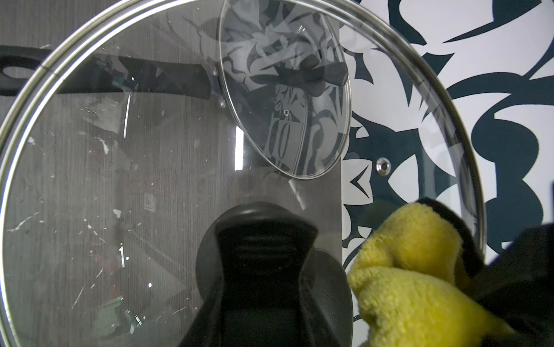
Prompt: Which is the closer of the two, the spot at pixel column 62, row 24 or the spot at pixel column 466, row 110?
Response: The spot at pixel column 62, row 24.

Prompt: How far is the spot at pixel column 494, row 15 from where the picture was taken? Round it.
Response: About 40 cm.

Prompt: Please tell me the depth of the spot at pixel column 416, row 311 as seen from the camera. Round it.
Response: About 7 cm.

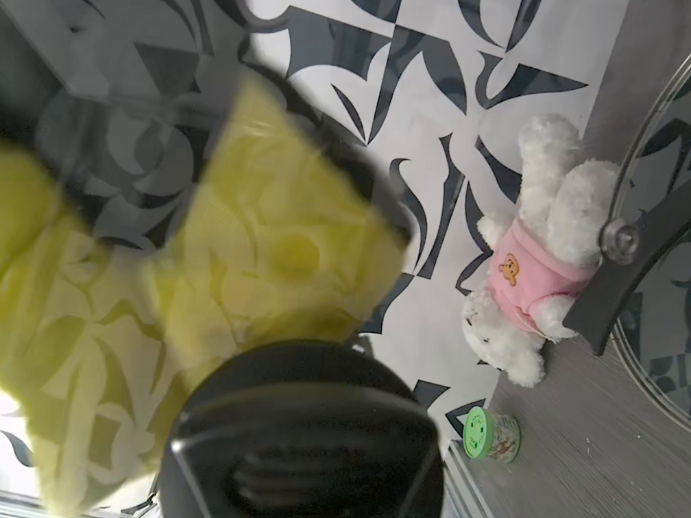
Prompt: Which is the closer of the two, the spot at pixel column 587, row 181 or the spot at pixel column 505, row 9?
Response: The spot at pixel column 587, row 181.

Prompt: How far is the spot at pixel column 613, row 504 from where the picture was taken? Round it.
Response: About 47 cm.

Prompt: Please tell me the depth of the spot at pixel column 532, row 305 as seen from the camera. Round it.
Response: About 56 cm.

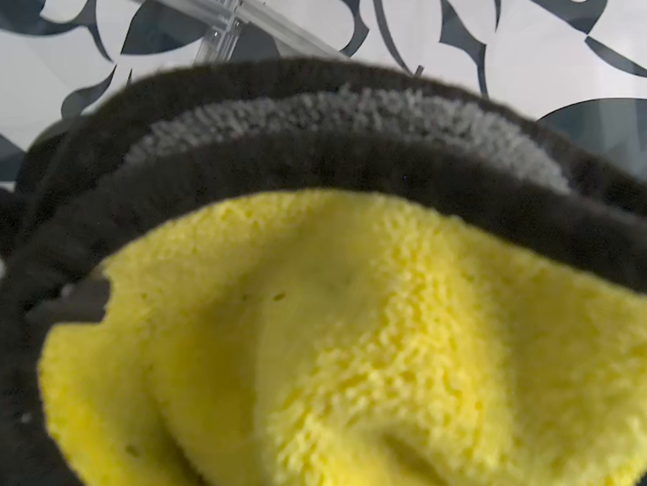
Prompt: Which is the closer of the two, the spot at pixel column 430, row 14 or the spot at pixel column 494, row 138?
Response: The spot at pixel column 494, row 138.

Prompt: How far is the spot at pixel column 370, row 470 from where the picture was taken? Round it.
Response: About 6 cm.

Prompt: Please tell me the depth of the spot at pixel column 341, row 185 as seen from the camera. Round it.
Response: About 7 cm.

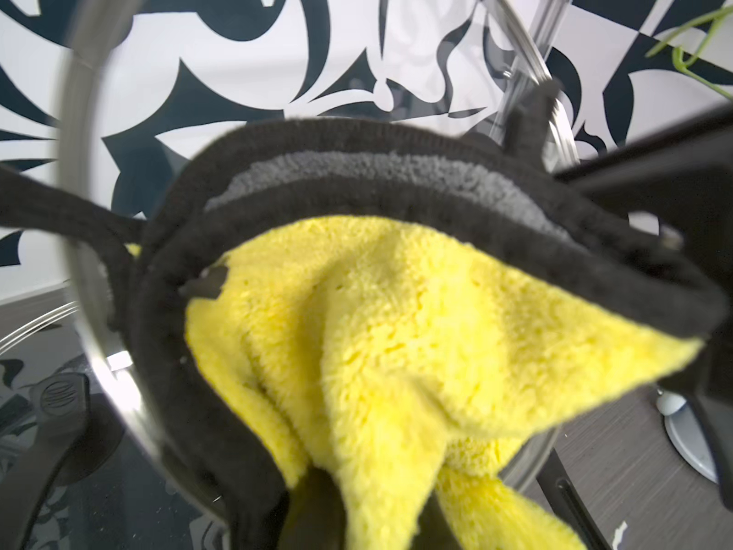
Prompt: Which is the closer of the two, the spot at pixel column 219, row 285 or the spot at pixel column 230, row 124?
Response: The spot at pixel column 219, row 285.

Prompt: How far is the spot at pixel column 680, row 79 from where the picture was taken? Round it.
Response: About 42 cm.

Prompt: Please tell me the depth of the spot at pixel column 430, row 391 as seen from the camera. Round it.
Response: About 6 cm.

